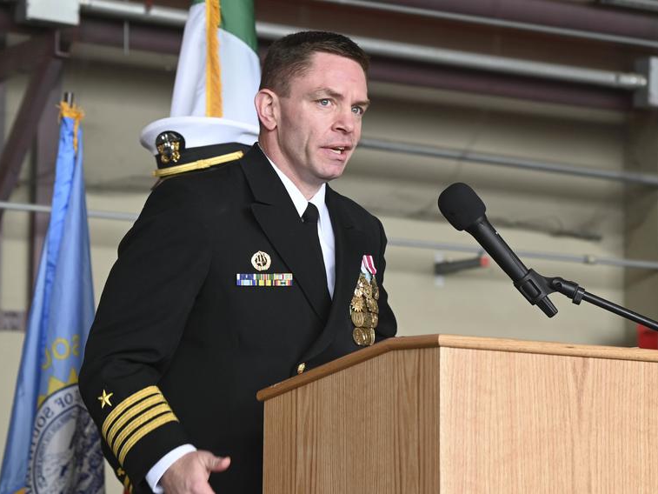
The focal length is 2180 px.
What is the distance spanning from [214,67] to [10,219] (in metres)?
3.76

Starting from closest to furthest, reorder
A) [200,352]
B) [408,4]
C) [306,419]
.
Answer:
[306,419]
[200,352]
[408,4]

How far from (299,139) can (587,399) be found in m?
1.35

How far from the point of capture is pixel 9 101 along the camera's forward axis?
9.31m

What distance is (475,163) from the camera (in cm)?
1142

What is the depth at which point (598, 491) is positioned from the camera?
96.1 inches

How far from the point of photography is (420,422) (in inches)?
93.4

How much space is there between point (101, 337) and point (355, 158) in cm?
753

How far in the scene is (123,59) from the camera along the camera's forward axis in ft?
32.2

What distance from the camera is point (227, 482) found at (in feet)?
11.1

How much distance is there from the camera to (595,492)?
2437 mm

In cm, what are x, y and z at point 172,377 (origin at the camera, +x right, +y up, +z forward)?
(-25, -21, 346)

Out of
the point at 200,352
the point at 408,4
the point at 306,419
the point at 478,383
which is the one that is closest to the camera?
the point at 478,383

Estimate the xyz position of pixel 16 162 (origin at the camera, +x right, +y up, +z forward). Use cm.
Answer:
(-126, 34, 877)

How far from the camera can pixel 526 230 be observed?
37.8 feet

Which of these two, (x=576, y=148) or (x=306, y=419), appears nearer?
(x=306, y=419)

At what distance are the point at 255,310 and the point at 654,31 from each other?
276 inches

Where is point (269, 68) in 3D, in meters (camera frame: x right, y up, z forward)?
(-0.11, 0.32, 3.93)

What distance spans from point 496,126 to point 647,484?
29.8 ft

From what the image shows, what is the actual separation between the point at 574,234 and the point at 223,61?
6230 millimetres

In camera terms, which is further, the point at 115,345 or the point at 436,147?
the point at 436,147

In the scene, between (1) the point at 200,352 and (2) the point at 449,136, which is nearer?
(1) the point at 200,352

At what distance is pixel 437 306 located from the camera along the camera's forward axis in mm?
10980
